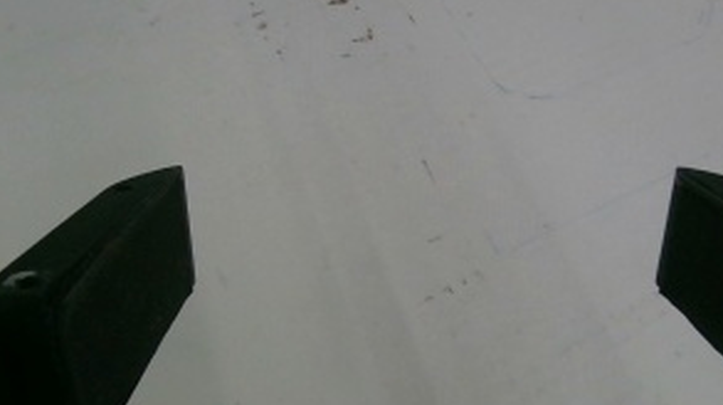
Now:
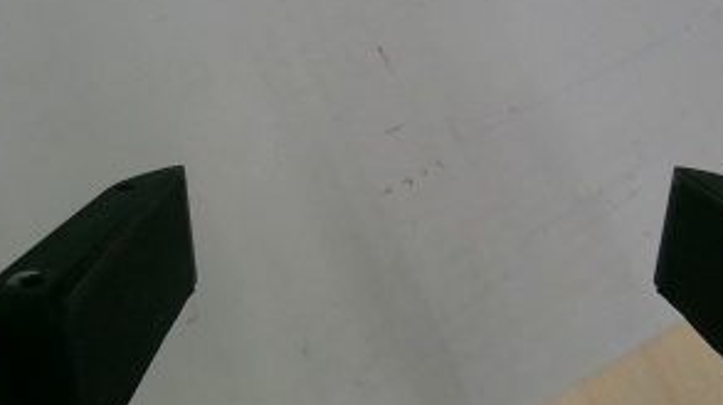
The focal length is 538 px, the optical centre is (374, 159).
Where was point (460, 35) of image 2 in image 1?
[497, 153]
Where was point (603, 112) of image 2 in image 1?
[631, 232]
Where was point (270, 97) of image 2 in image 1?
[321, 202]
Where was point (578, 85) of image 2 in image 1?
[607, 205]
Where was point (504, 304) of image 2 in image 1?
out of view
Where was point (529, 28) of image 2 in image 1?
[561, 149]
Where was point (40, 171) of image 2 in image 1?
hidden
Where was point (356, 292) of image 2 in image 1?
[397, 398]
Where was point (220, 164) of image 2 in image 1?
[272, 263]
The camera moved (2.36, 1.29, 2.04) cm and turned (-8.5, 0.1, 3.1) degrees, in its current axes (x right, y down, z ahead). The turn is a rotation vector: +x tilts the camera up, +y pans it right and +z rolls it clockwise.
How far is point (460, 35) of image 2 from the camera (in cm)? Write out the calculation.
In image 1: (497, 153)
Lens distortion: small
With the camera's turn undone = (497, 153) rotated by (8.5, -0.1, -3.1) degrees = (495, 66)
Shift in x = 495 - 460 = 35 px
Pixels from centre = 495 - 374 = 121 px
Depth = (focal length × move right - pixels from centre × move ahead) / shift = (538 × 2.36 - 121 × 2.04) / 35 = (1269.68 - 246.84) / 35 = 1022.84 / 35 = 29.2 cm
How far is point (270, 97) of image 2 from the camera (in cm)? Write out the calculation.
In image 1: (321, 202)
Lens distortion: small
With the camera's turn undone = (321, 202) rotated by (8.5, -0.1, -3.1) degrees = (320, 125)
Shift in x = 320 - 270 = 50 px
Pixels from centre = 320 - 374 = -54 px
Depth = (focal length × move right - pixels from centre × move ahead) / shift = (538 × 2.36 - (-54) × 2.04) / 50 = (1269.68 - (-110.16)) / 50 = 1379.84 / 50 = 27.6 cm
